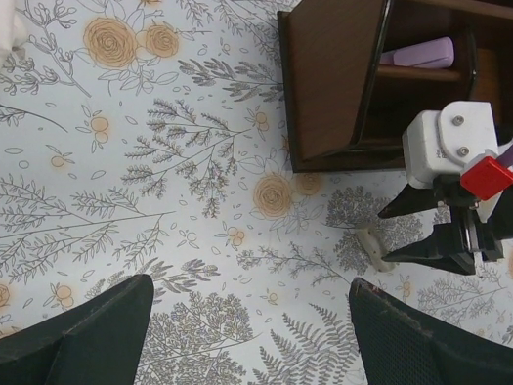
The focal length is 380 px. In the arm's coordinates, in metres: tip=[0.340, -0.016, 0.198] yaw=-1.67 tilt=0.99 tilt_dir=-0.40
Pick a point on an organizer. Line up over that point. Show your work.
Organizer: at (351, 105)
Where the gripper would land: (159, 269)
Error right in the picture ≈ 0.115 m
Error up in the picture ≈ 0.119 m
Picture right, in the arm's axes = (cos(yaw), sin(yaw)) = (cos(-1.67), sin(-1.67)) = (-0.099, -0.995)
Picture up, in the arm's axes = (-sin(yaw), cos(yaw)) = (0.995, -0.099)
Move = error right · picture right + error up · picture up = 0.115 · (-0.099, -0.995) + 0.119 · (0.995, -0.099) = (0.107, -0.126) m
Goal = tip + move = (0.340, -0.016) + (0.107, -0.126) = (0.447, -0.142) m
Distance to move = √(0.107² + (-0.126)²) = 0.165 m
Lined up before the move (within 0.02 m)? 0.165 ≥ 0.02, so no
